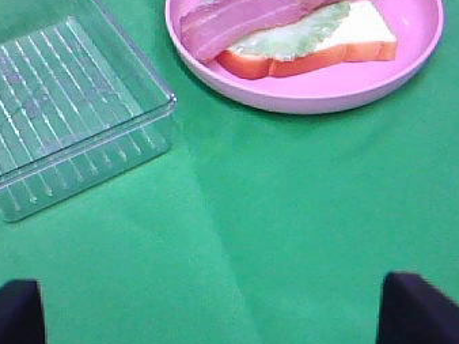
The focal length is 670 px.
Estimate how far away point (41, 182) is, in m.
0.42
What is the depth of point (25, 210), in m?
0.43
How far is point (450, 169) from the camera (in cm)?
44.6
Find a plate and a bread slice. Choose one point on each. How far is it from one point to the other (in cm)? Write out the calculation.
Plate: pixel (408, 0), depth ≈ 53.6 cm
Bread slice: pixel (363, 37), depth ≈ 50.0 cm
Offset across the image ≈ 5.6 cm
Depth offset = 53.6 − 50.0 = 3.6 cm
Straight-line distance = √(offset across the image² + depth offset²) = √(5.6² + 3.6²) = 6.7 cm
